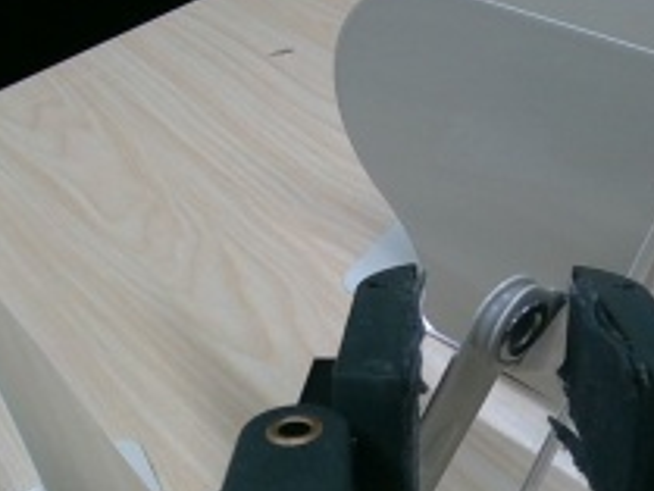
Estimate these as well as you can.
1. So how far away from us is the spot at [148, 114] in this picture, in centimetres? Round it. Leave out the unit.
42
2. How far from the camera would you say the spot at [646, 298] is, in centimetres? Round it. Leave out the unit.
9
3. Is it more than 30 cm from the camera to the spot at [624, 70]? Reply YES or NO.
NO.
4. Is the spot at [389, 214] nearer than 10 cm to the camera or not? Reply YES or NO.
NO.
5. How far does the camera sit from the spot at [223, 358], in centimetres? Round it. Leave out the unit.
29
